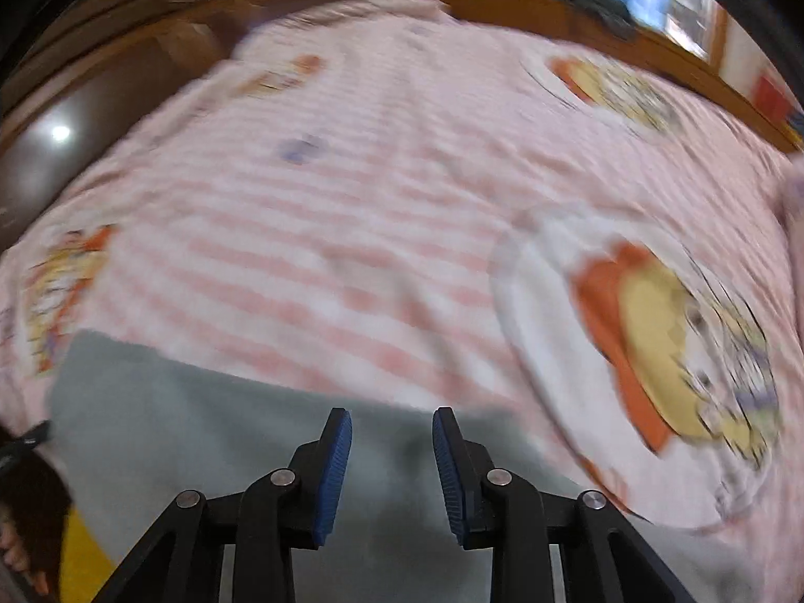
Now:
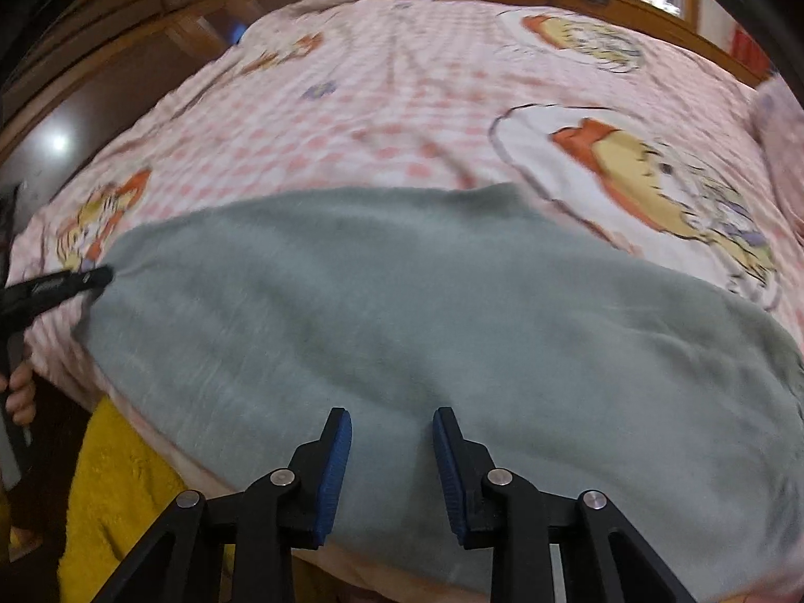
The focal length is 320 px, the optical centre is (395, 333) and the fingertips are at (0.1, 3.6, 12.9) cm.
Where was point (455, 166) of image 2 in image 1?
[443, 352]
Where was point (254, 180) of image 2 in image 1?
[205, 312]
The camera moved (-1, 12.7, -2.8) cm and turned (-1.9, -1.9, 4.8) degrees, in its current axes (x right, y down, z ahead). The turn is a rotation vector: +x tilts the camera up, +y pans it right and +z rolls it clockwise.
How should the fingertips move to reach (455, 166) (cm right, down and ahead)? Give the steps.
Same point in image 1: (443, 352)
Lens distortion: too large to triangulate
Estimated depth ≈ 21.3 cm
Right of the camera ≈ 4.5 cm
Down from the camera ≈ -12.5 cm
From the fingertips = (right, down, depth) - fingertips = (4.5, -12.5, 21.3) - (0.1, 3.6, 12.9) = (4.4, -16.1, 8.4) cm
Is that point where the fingertips would close? no
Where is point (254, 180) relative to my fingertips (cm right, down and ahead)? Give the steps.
Same point in image 1: (205, 312)
Lens distortion: too large to triangulate
Estimated depth ≈ 24.8 cm
Right of the camera ≈ -12.8 cm
Down from the camera ≈ -13.9 cm
From the fingertips = (right, down, depth) - fingertips = (-12.8, -13.9, 24.8) - (0.1, 3.6, 12.9) = (-12.9, -17.5, 11.9) cm
Is that point where the fingertips would close? no
